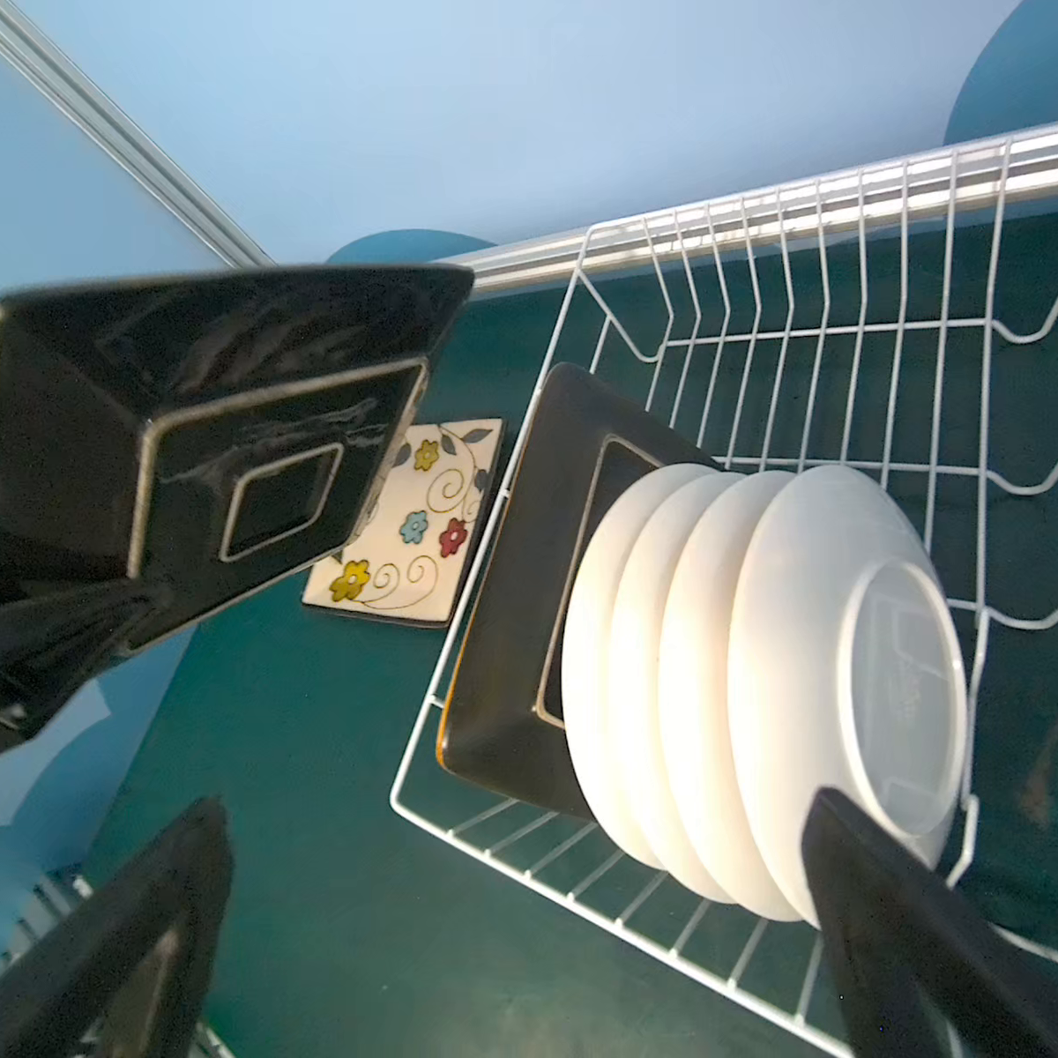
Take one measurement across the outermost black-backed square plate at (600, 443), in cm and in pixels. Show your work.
Physical size ≈ 19.9 cm
Opposite edges: (500, 792), (636, 404)
Size in pixels = √((636 - 500)² + (792 - 404)²) = 411 px
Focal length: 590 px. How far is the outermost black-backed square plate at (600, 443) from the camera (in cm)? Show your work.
Depth = focal length × physical size / size in pixels = 590 × 19.9 / 411 = 28.6 cm
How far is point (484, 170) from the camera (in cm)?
58.6
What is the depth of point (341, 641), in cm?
60.6
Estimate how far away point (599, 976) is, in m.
0.366
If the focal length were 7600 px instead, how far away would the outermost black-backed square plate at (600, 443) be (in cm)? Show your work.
Depth = focal length × physical size / size in pixels = 7600 × 19.9 / 411 = 368.0 cm
